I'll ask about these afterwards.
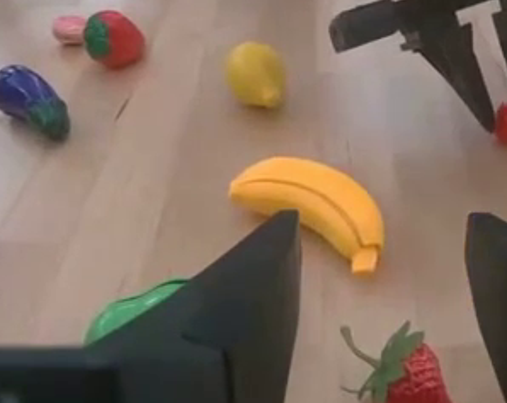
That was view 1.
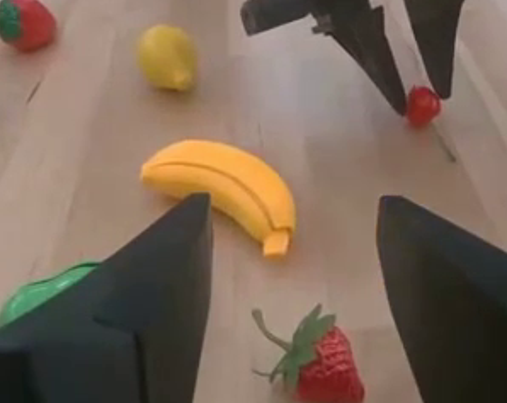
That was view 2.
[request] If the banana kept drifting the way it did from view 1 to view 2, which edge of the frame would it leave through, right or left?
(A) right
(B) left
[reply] B
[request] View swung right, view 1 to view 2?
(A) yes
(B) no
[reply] A
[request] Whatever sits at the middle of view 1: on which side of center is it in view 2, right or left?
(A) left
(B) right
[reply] A
